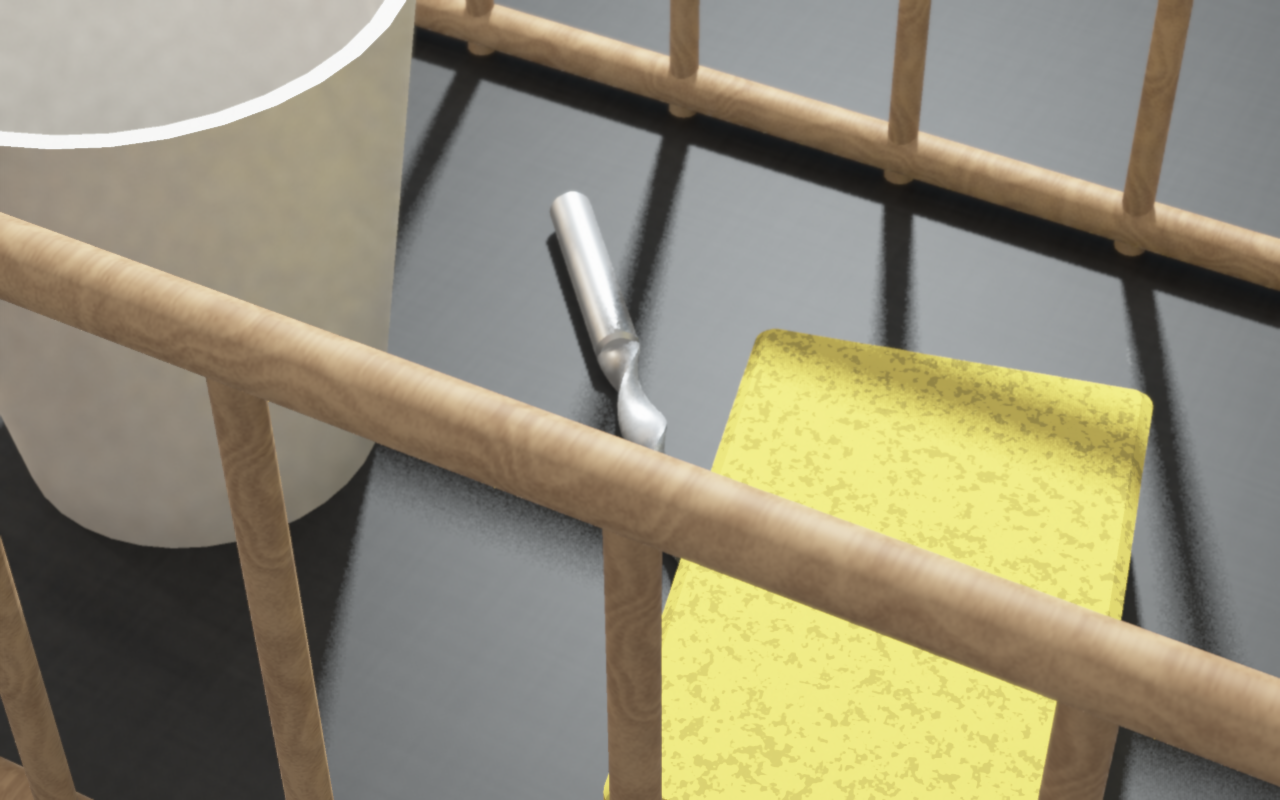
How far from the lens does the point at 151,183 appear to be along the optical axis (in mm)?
321

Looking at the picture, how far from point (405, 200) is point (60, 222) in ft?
0.450

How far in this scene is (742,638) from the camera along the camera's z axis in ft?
1.102

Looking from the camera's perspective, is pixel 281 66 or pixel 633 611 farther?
pixel 281 66

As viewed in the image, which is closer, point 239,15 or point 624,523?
point 624,523

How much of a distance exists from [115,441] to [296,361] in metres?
0.140

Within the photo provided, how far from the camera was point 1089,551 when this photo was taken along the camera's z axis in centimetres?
34.8

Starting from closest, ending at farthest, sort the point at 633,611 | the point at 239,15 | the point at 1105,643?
the point at 1105,643 → the point at 633,611 → the point at 239,15

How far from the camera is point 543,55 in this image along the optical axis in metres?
0.482

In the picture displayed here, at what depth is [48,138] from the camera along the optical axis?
0.315 metres

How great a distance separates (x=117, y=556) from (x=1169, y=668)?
0.228 m

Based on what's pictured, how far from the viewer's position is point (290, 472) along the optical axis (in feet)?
1.261

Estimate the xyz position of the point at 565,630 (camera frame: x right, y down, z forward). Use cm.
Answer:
(-1.2, 3.8, 37.7)

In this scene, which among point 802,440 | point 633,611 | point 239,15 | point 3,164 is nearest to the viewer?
point 633,611

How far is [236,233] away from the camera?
0.335 m

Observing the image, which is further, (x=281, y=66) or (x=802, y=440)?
(x=281, y=66)

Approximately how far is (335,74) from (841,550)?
14.0 cm

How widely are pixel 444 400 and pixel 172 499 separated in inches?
6.29

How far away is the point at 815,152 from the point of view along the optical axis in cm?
46.8

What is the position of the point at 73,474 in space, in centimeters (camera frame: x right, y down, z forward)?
(-9.4, 1.2, 38.0)

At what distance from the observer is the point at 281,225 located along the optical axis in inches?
13.34

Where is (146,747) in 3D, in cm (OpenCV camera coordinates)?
(-7.8, 5.5, 36.0)
